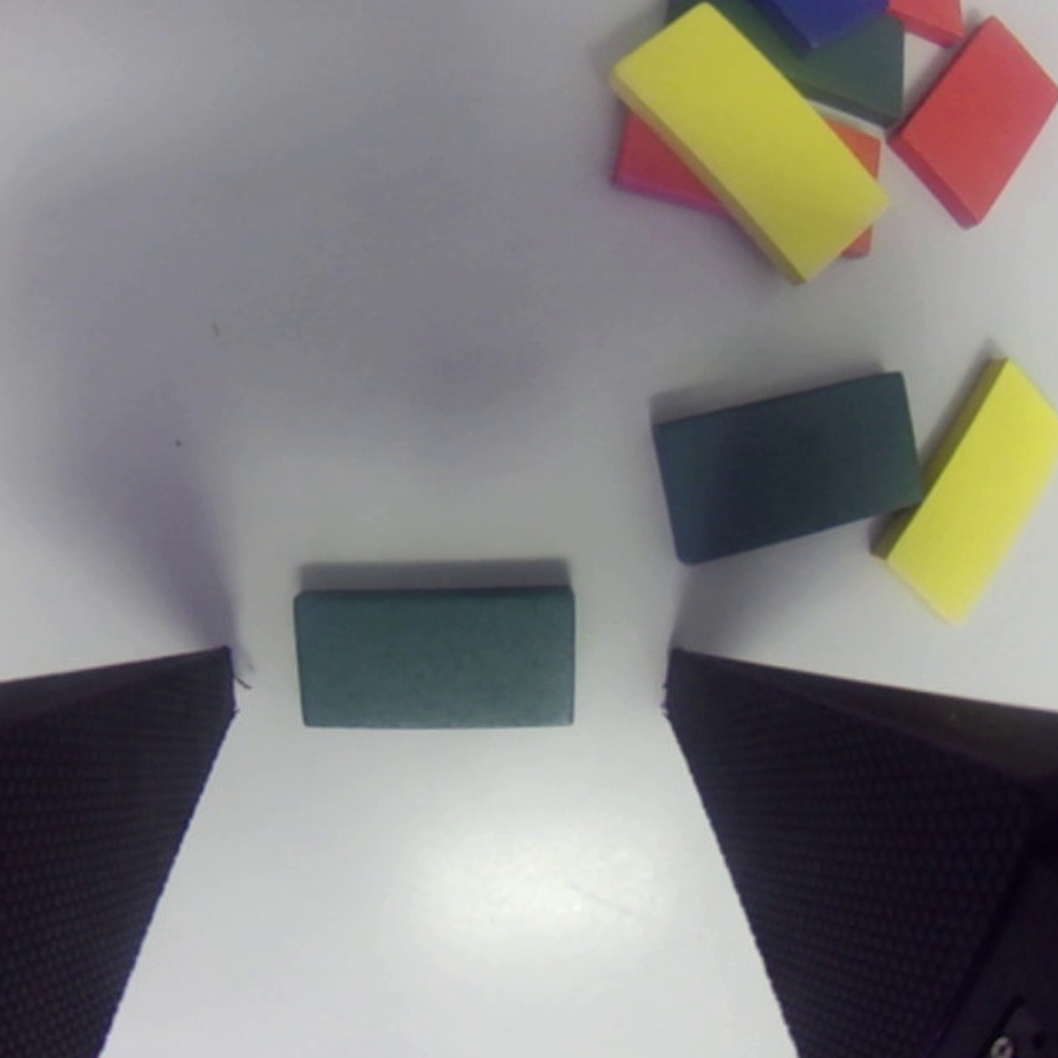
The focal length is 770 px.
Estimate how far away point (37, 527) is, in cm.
11.9
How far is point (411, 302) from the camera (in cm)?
11.4
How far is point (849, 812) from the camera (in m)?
0.06
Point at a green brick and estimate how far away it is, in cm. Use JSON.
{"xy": [435, 656], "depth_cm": 11.1}
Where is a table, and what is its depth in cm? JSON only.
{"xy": [356, 243], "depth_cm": 11.3}
